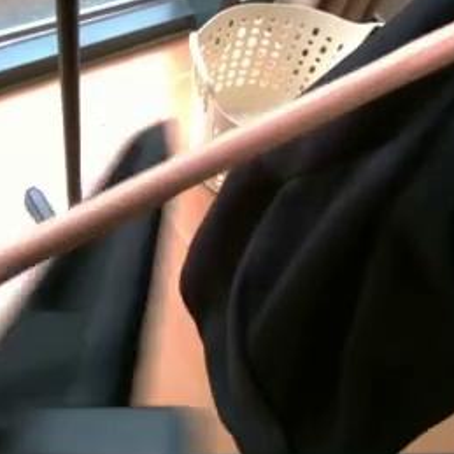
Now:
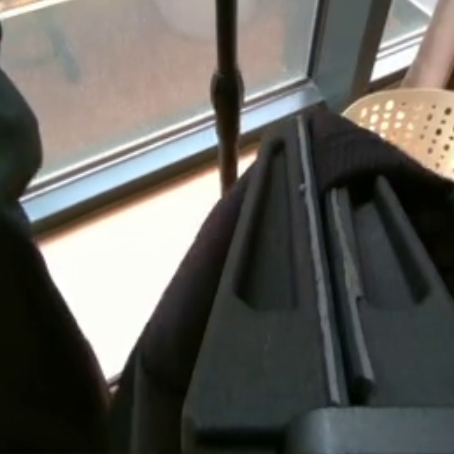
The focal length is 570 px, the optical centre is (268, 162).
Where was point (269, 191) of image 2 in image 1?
on the gripper
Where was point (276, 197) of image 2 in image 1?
on the gripper
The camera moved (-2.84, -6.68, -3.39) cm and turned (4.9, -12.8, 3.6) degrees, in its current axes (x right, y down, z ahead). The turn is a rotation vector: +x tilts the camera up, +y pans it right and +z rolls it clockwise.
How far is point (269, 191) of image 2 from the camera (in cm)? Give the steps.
Same point in image 1: it moves with the camera, so can't triangulate
Estimated depth ≈ 11.3 cm
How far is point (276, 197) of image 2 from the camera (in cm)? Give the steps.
Same point in image 1: it moves with the camera, so can't triangulate
Estimated depth ≈ 11.2 cm
